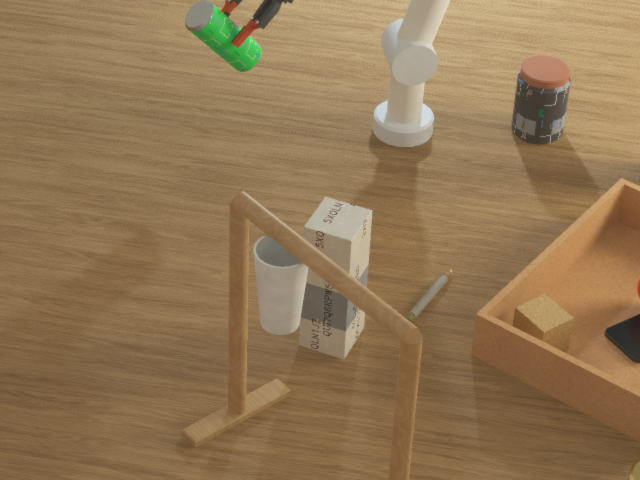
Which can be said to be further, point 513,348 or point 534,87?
point 534,87

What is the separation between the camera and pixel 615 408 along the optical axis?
234.3cm

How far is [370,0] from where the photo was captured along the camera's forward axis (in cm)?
318.4

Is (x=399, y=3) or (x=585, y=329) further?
(x=399, y=3)

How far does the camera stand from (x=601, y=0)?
10.543ft

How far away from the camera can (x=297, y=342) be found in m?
2.472

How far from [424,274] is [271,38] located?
666 millimetres

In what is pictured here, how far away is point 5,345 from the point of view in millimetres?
2445

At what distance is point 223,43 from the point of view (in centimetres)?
266.8

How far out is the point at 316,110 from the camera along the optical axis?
2910 mm

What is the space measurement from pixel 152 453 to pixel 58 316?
0.301 meters

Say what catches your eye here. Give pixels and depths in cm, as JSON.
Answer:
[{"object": "jar", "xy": [541, 100], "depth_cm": 279.8}]

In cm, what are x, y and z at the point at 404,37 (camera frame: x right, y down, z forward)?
(13.0, -31.3, 274.0)

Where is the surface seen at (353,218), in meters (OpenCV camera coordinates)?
(0.044, -0.028, 2.351)

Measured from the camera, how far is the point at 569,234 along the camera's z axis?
256.1 cm

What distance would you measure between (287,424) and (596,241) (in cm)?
60.8

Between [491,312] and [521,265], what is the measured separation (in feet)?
0.678

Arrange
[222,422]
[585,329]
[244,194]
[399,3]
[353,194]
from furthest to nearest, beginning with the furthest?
[399,3], [353,194], [585,329], [222,422], [244,194]
